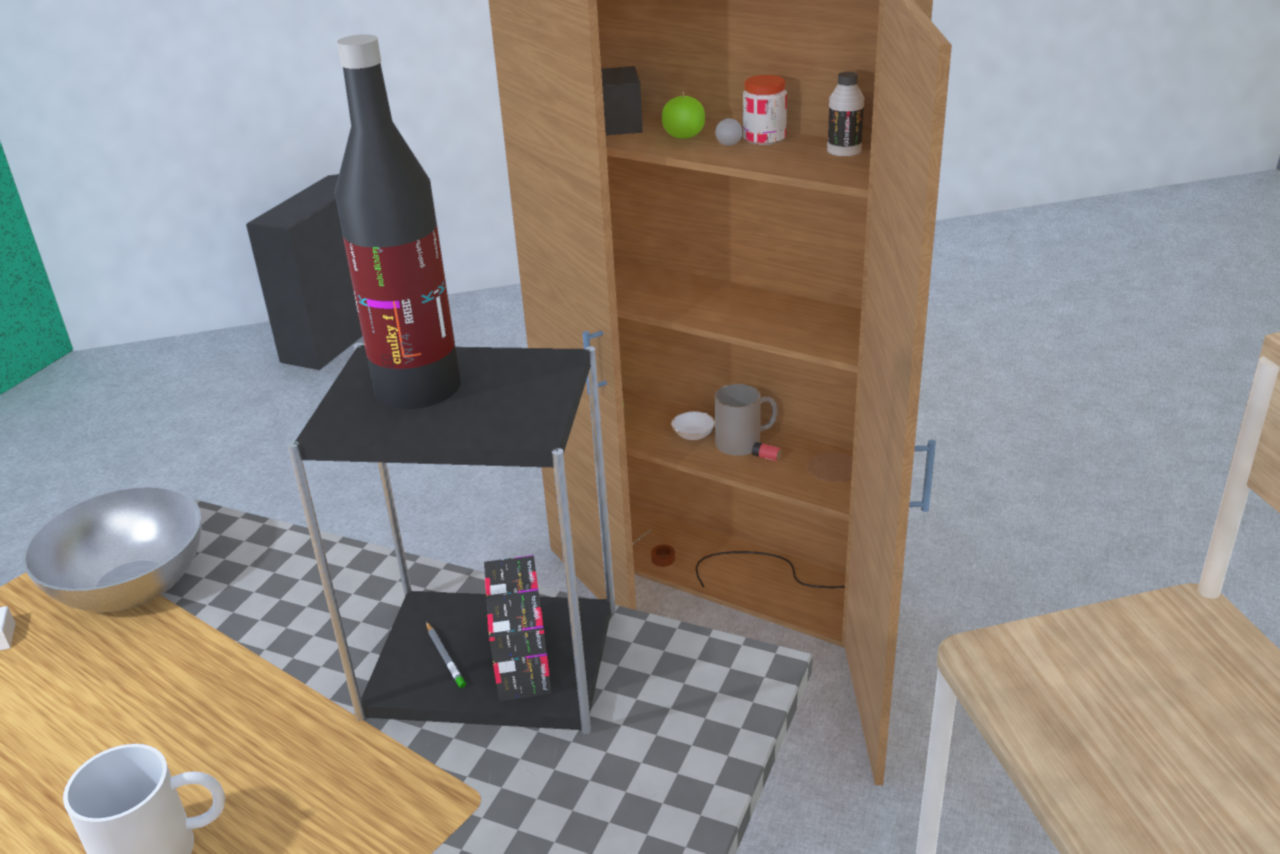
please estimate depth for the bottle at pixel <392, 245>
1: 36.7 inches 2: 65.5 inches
1: 36.7 inches

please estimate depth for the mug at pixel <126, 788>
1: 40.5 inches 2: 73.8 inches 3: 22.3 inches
1: 40.5 inches

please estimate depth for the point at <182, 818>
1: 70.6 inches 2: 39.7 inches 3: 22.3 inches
2: 39.7 inches

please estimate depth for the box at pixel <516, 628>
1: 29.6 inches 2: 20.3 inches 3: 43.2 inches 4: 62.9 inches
3: 43.2 inches

